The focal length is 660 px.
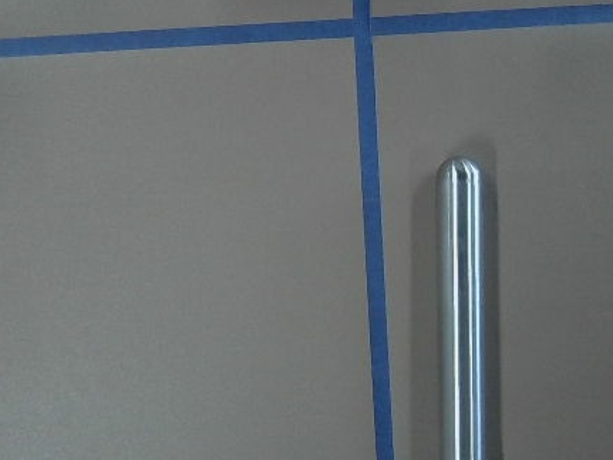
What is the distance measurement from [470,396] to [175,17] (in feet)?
0.847

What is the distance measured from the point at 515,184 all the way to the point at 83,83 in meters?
0.242

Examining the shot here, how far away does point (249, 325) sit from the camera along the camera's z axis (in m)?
0.373

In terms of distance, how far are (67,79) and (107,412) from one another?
18.7 centimetres

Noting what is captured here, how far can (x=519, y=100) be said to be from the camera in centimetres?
35.3

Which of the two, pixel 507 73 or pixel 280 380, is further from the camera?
pixel 280 380

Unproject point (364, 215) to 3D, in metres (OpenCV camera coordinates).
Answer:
(0.032, -0.008, 0.364)

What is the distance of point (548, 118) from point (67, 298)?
283mm

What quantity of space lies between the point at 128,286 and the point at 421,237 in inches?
6.50

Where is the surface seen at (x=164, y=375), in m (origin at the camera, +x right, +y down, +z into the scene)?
(-0.080, 0.082, 0.378)

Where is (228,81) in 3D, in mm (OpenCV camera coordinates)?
(-42, -80, 359)

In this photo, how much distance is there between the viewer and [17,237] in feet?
1.224

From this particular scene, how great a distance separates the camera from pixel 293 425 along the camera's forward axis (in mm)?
378

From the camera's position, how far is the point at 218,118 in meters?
0.361

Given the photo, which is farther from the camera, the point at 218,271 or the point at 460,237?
the point at 218,271

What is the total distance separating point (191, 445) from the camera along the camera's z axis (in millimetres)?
382

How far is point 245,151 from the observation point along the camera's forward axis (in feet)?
1.190

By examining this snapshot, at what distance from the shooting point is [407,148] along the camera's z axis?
0.359 metres

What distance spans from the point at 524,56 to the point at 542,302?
0.135 metres

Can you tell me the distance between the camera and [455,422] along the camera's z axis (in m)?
0.356
